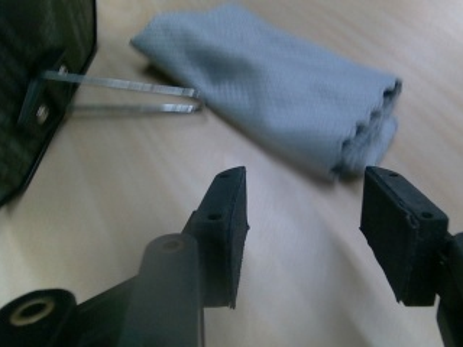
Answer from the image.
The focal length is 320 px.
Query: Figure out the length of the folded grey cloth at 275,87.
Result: 6.0 inches
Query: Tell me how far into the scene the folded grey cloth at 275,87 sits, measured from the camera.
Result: 6.7 inches
